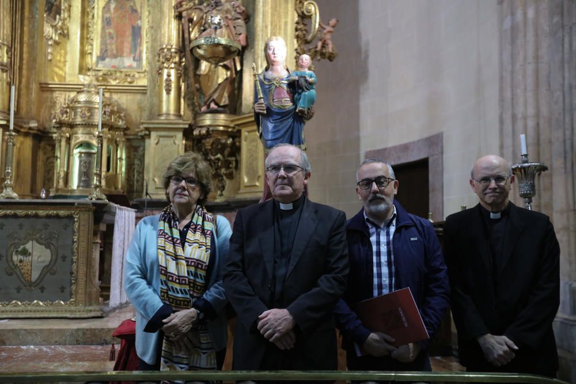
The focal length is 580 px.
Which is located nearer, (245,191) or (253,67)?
(253,67)

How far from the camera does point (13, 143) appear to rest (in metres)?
6.18

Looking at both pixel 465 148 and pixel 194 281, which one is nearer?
pixel 194 281

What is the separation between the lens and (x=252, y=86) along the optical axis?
8.59 m

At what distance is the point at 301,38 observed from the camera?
8352mm

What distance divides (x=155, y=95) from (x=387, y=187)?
7058mm

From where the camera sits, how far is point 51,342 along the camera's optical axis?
504 cm

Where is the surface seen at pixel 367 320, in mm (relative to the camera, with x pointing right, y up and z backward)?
(327, -529, -2396)

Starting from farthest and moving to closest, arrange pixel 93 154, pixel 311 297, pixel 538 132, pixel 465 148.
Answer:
pixel 93 154
pixel 465 148
pixel 538 132
pixel 311 297

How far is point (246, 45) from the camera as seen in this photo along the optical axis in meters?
8.57

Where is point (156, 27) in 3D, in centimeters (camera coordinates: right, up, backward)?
(-202, 252, -898)

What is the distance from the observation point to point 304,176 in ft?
8.32

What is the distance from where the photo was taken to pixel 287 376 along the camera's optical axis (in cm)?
171

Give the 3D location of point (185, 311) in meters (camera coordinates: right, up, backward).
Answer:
(-0.42, -0.49, -2.41)

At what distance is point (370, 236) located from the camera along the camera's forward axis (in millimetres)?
2564

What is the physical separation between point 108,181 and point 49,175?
1.04m

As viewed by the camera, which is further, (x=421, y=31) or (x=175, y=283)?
(x=421, y=31)

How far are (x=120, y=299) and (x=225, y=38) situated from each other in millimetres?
3426

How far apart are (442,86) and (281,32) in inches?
93.9

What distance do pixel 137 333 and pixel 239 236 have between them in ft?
2.06

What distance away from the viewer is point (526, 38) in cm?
520

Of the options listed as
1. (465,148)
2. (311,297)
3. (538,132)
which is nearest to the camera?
(311,297)

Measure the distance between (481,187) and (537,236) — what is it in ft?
1.07
